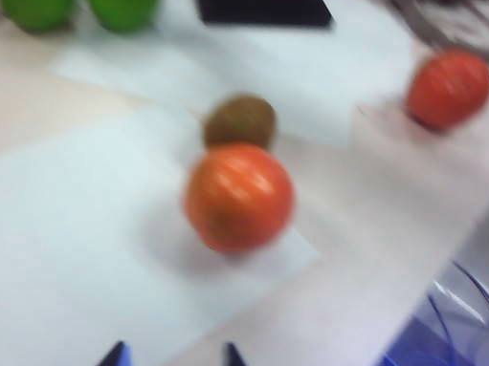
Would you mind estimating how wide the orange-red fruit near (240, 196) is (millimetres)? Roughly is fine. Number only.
69
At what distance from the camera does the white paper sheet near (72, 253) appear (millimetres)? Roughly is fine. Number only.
302
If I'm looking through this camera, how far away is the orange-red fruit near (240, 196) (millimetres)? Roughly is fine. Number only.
259
